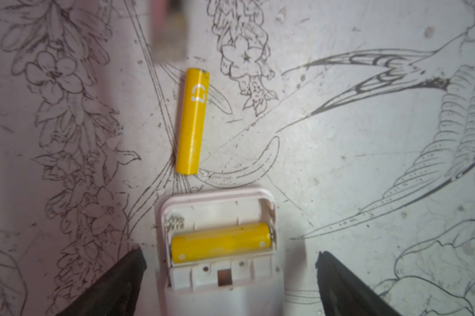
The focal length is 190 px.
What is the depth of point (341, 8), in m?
0.093
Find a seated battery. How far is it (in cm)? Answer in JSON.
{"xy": [221, 241], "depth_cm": 8.6}
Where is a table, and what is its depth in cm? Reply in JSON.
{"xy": [367, 168], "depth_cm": 10.2}
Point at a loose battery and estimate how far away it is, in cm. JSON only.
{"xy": [193, 121], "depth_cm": 8.4}
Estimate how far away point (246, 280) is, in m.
0.089
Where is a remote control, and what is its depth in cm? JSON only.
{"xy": [220, 303], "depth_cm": 8.6}
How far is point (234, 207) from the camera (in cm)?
9.8
